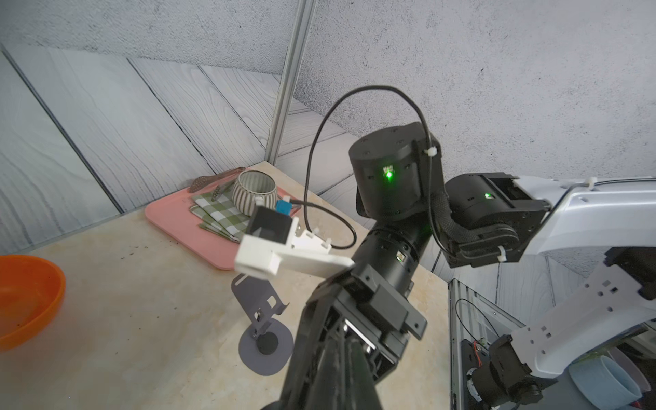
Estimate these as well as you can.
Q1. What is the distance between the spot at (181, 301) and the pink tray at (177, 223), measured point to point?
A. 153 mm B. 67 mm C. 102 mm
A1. A. 153 mm

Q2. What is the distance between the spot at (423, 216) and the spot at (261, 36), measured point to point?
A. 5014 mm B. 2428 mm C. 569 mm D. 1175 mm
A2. C. 569 mm

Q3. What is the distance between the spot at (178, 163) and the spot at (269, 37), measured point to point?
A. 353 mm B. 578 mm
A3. A. 353 mm

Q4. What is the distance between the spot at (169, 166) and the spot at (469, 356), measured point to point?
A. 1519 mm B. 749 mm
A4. B. 749 mm

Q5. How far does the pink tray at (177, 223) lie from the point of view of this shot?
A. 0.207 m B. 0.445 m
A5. B. 0.445 m

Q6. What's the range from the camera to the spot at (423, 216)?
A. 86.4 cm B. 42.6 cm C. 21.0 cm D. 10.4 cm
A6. C. 21.0 cm

